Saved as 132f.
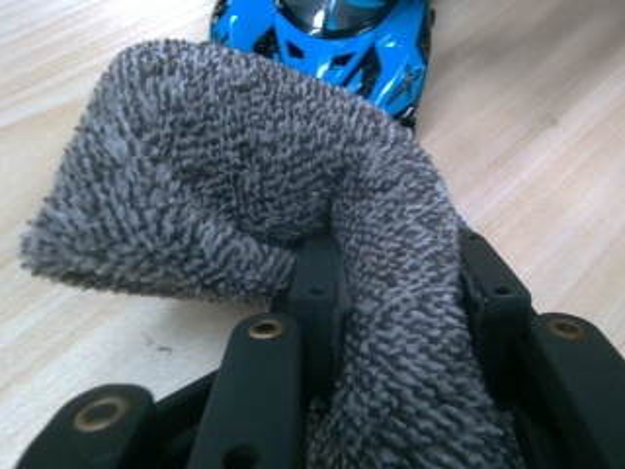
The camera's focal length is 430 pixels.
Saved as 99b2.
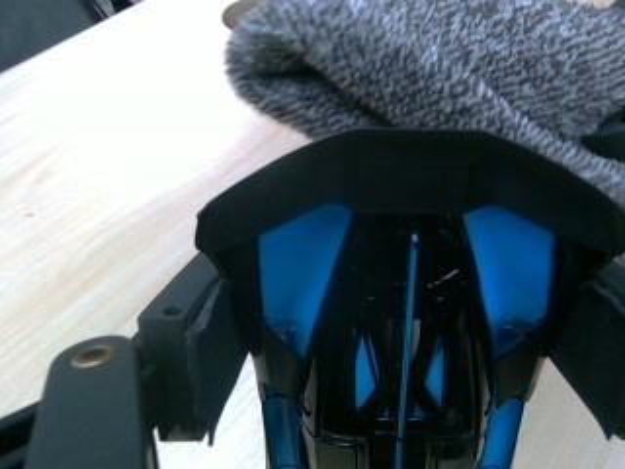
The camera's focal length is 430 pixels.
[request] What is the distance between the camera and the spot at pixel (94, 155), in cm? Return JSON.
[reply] {"estimate_cm": 29.1}
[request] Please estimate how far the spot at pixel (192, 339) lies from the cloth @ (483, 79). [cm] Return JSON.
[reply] {"estimate_cm": 9.3}
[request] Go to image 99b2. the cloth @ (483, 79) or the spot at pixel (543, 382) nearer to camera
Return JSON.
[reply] {"estimate": "cloth @ (483, 79)"}
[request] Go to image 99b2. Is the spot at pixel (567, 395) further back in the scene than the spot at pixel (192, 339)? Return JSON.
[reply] {"estimate": true}
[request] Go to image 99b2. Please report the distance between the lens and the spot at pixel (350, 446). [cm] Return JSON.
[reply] {"estimate_cm": 8.7}
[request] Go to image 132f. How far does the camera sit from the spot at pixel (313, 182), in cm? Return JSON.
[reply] {"estimate_cm": 8.8}
